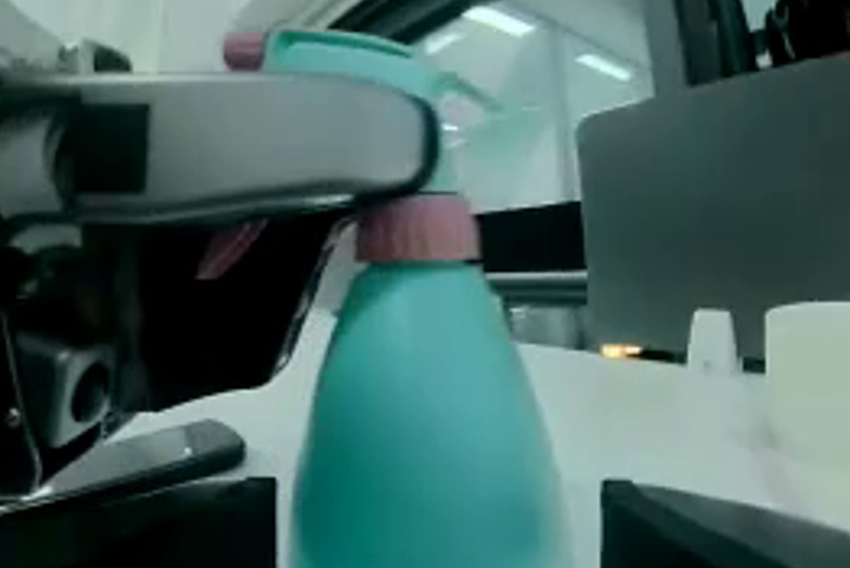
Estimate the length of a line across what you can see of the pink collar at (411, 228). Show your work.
Physical size ≈ 2.6 cm
Edge pixels: (361, 228), (478, 228)
Apparent size = 478 - 361 = 117 px
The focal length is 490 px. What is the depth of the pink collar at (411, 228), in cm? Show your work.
Distance = focal length * physical size / apparent size = 490 * 2.6 / 117 = 10.9 cm
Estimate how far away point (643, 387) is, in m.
0.39
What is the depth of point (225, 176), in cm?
8.9
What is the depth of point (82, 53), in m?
0.14
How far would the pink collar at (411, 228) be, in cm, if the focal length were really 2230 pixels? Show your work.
Distance = focal length * physical size / apparent size = 2230 * 2.6 / 117 = 49.6 cm
